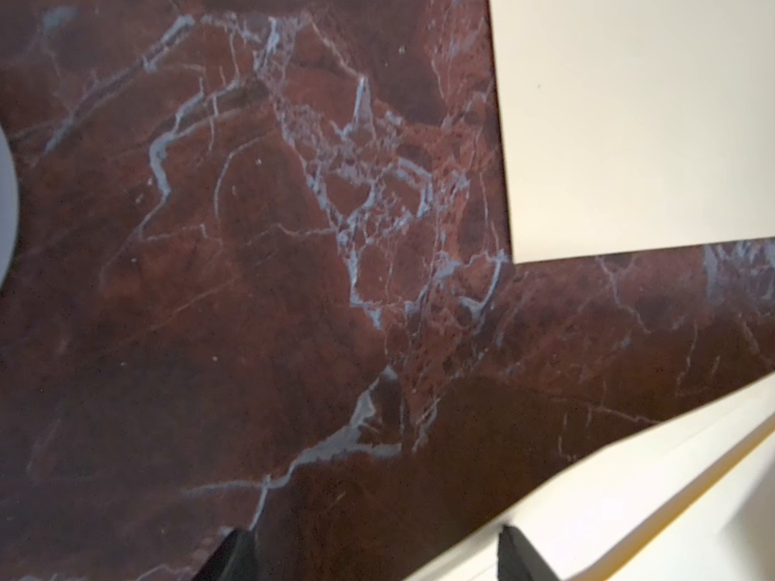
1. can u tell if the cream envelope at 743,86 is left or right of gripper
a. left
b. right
b.
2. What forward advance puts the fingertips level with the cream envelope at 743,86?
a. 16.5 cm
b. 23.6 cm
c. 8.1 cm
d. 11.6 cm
c.
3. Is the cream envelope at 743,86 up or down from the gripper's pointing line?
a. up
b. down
a.
